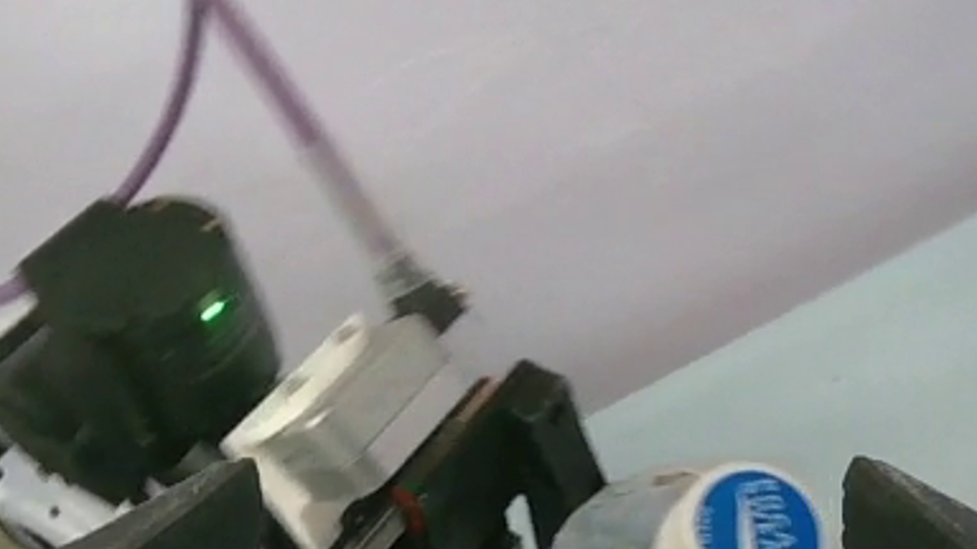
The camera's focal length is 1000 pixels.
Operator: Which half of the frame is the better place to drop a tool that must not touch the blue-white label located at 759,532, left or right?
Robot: left
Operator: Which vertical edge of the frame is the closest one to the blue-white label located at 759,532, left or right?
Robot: right
